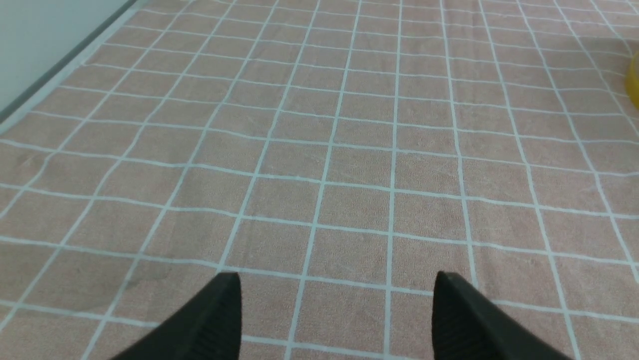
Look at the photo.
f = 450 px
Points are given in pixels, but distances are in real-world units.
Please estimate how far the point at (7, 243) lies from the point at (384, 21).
Around 16.3 inches.
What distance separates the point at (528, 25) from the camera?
Around 20.4 inches.
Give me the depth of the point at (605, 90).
Around 16.3 inches.
